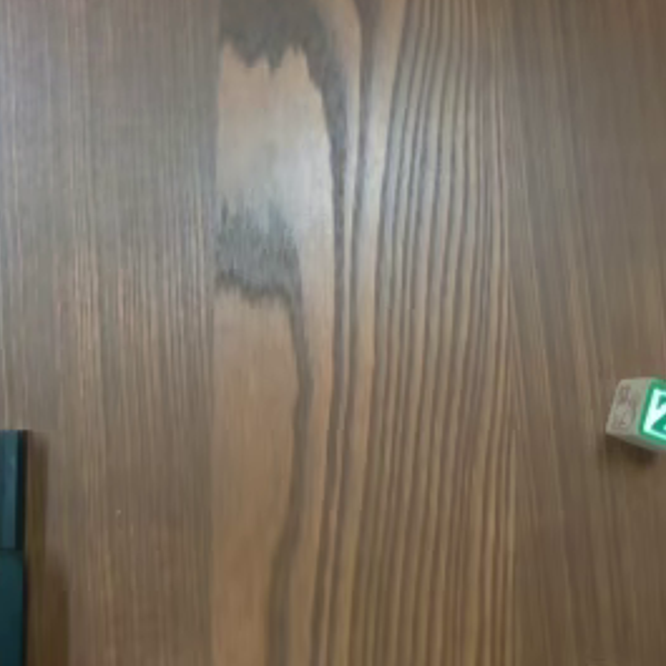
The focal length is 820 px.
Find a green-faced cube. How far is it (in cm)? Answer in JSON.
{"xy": [654, 415], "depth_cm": 39.8}
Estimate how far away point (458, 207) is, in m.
0.426
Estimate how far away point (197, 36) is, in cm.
41.2
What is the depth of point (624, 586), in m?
0.417
